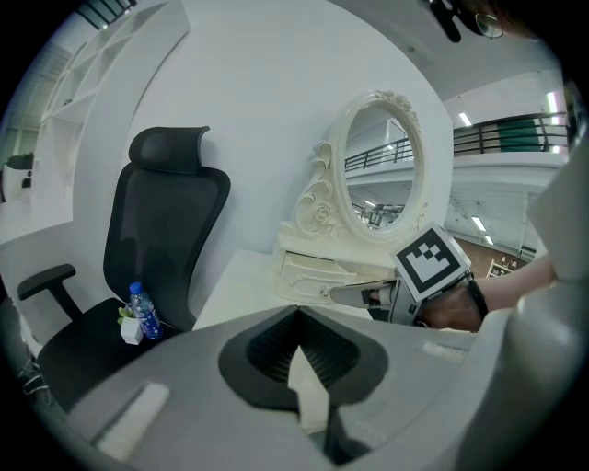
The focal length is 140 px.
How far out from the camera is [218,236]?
19.38 inches

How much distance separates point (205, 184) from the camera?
0.359 metres

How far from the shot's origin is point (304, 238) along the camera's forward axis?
1.514 feet

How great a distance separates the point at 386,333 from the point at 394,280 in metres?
0.110

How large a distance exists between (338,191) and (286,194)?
0.189 metres

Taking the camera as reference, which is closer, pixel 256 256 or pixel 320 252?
pixel 320 252

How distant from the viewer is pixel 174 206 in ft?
1.099

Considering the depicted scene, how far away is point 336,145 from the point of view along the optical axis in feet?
1.305

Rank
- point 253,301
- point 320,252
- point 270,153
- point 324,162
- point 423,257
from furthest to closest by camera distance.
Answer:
point 270,153
point 324,162
point 320,252
point 253,301
point 423,257

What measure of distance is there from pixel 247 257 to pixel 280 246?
0.146 metres

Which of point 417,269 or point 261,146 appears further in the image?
point 261,146

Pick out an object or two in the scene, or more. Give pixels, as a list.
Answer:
- black office chair [162,230]
- blue water bottle [140,311]

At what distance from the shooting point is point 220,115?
1.295ft

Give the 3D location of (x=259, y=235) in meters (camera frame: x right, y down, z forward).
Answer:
(-0.140, -0.004, 0.520)

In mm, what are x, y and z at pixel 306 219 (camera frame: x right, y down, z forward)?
(33, -54, 448)

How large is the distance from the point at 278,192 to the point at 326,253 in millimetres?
292

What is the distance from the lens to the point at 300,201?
1.407 feet

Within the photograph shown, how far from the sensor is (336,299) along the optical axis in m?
0.211
